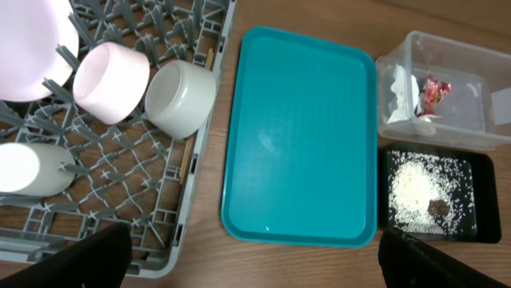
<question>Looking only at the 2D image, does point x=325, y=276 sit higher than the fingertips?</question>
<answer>no</answer>
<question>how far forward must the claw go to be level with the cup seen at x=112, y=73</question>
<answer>~0.276 m</answer>
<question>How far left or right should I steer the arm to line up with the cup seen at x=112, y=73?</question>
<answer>0.189 m left</answer>
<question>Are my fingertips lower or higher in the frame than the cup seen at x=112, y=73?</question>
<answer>lower</answer>
